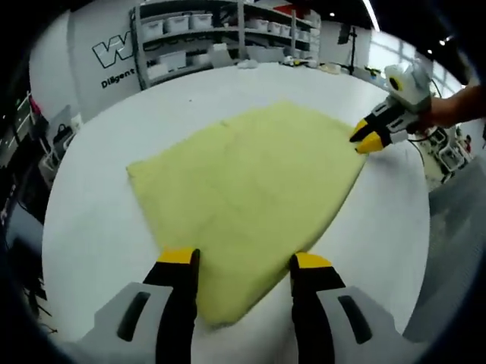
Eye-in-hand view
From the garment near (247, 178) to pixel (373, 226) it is 15.8 centimetres.
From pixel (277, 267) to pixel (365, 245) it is 9.7 centimetres.
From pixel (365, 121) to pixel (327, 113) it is 12.5 centimetres.
